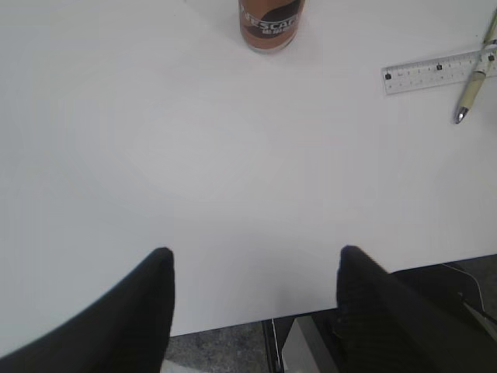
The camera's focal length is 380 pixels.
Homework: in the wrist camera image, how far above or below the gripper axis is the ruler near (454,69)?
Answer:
Target offset 3.2cm up.
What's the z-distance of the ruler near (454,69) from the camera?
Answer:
38.7cm or so.
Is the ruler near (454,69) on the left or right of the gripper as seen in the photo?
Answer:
The answer is right.
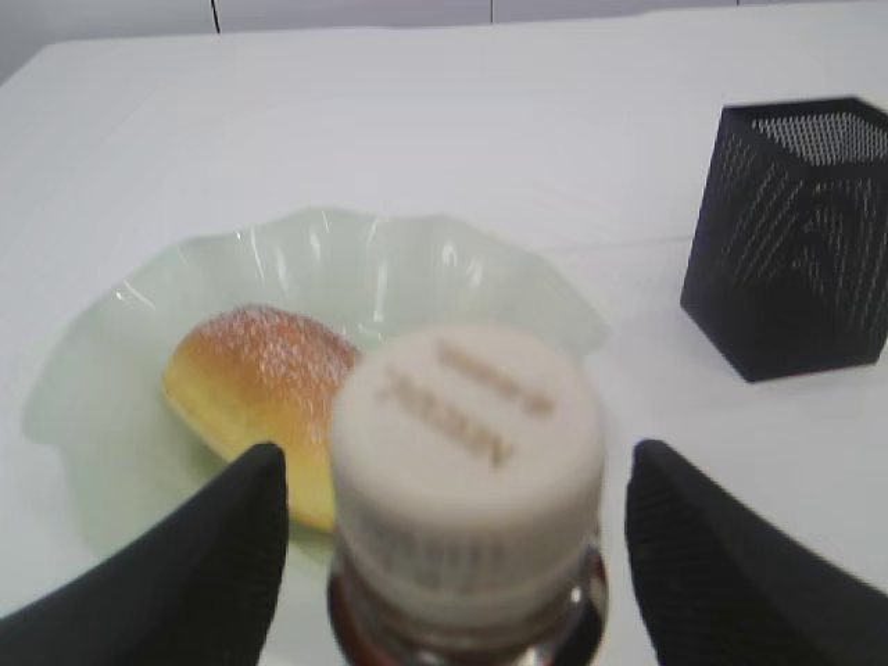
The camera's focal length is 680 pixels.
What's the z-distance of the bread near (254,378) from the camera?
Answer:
24.9cm or so.
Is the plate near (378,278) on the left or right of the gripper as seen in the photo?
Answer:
The answer is left.
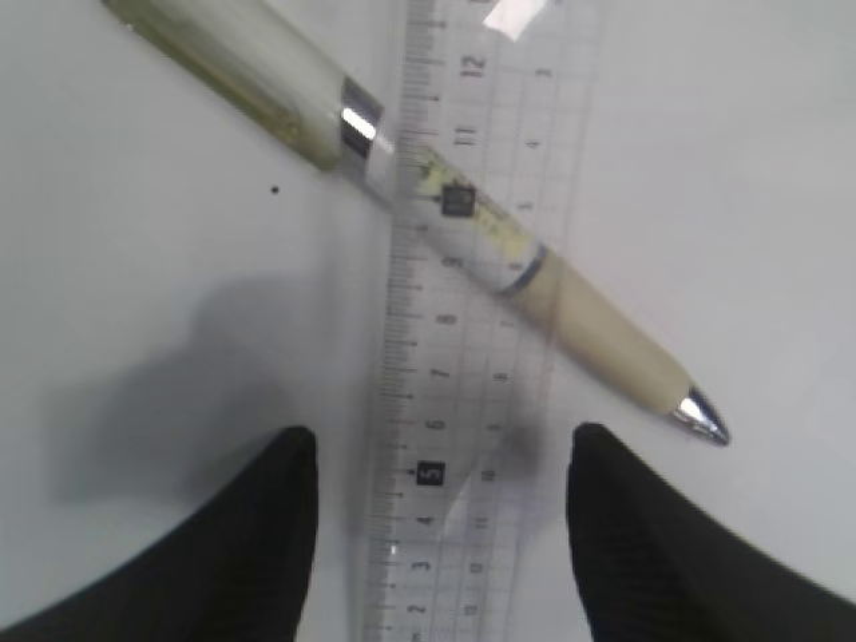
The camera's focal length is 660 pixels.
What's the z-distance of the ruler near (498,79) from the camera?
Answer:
11.0cm or so.
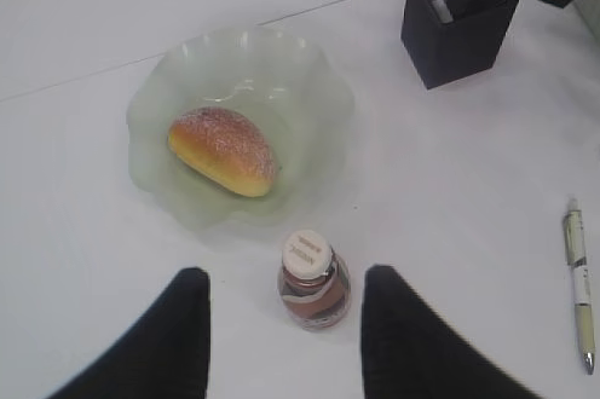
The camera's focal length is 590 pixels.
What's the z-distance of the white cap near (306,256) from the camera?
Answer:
38.4cm or so.
